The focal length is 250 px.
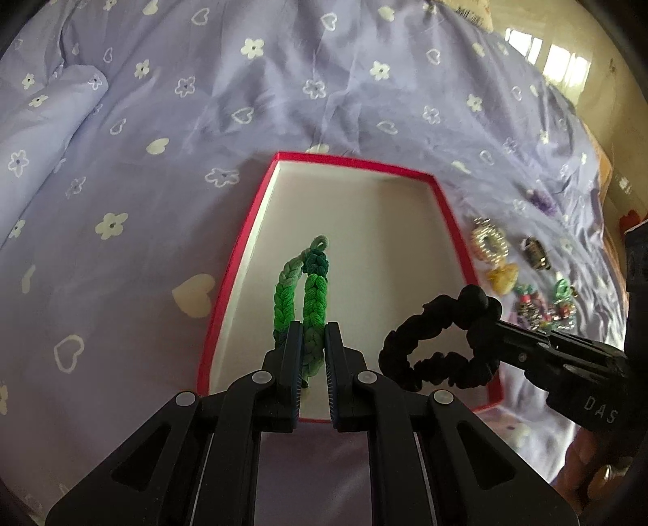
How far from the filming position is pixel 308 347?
119 mm

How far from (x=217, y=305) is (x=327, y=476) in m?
0.14

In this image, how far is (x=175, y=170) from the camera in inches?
10.53

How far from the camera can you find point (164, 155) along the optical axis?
0.28 metres

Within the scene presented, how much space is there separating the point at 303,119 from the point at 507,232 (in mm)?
360

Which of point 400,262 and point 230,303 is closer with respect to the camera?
point 230,303

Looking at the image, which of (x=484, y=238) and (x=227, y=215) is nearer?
(x=227, y=215)

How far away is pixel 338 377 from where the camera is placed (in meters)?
0.08

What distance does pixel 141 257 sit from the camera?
19.5 cm

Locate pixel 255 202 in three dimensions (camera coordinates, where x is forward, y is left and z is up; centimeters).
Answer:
(23.0, 5.4, 6.1)

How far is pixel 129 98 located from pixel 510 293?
69.6 cm

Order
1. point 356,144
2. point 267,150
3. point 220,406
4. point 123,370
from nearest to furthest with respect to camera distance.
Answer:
point 220,406 → point 123,370 → point 267,150 → point 356,144

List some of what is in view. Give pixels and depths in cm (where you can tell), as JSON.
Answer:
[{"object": "green braided cord bracelet", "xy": [312, 290]}, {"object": "red-rimmed shallow cardboard box", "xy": [260, 202], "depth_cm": 24.3}, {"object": "red box", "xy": [243, 258], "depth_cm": 20.5}, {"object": "black scrunchie", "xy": [436, 343], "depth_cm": 18.2}]

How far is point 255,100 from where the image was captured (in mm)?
339

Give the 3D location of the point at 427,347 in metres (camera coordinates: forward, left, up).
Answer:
(0.179, -0.093, -0.066)

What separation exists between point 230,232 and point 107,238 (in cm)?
14.3

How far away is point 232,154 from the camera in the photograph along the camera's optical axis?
300 mm

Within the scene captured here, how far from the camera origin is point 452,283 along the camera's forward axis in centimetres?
21.8
